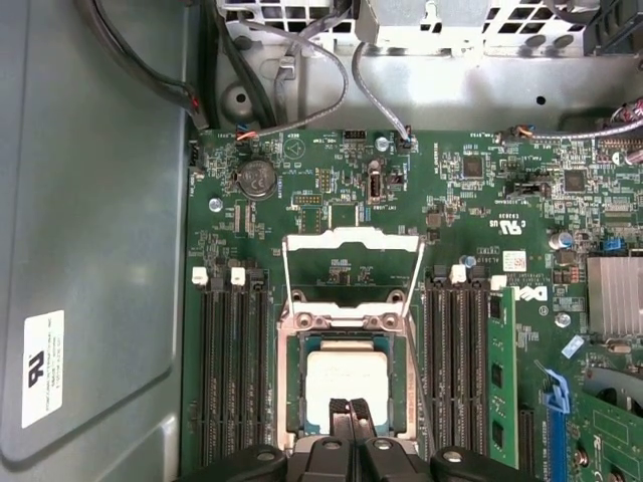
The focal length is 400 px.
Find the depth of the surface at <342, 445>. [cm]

about 10.7 cm

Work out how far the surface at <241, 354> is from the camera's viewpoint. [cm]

about 21.7 cm

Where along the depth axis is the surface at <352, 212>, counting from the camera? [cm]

about 22.5 cm

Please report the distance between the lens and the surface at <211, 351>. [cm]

about 21.8 cm

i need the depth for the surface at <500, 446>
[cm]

about 19.5 cm

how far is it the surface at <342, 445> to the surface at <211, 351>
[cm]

about 13.0 cm

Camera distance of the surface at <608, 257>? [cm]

about 21.1 cm

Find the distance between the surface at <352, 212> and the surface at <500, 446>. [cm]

about 14.1 cm

